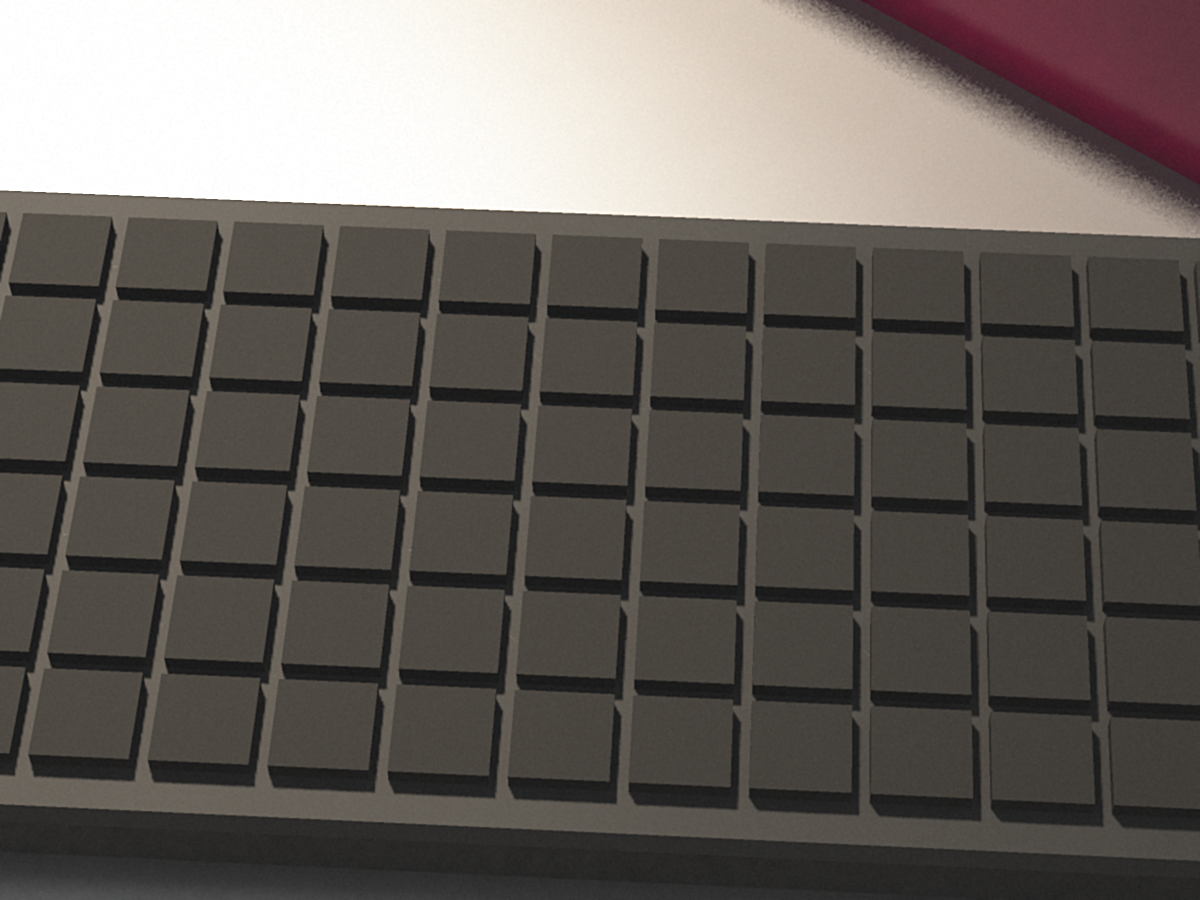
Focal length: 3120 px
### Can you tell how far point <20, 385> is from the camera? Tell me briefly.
The picture puts point <20, 385> at a depth of 536 mm.

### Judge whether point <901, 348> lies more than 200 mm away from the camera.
Yes

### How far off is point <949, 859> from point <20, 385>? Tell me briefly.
Point <20, 385> and point <949, 859> sit about 178 mm from each other.

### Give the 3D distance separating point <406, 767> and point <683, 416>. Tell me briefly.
Straight-line distance, point <406, 767> to point <683, 416>: 82 mm.

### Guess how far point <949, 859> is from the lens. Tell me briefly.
Point <949, 859> is at a depth of 487 mm.

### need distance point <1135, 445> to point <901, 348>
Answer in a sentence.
Taking depth into account, point <1135, 445> and point <901, 348> are 44 mm apart.

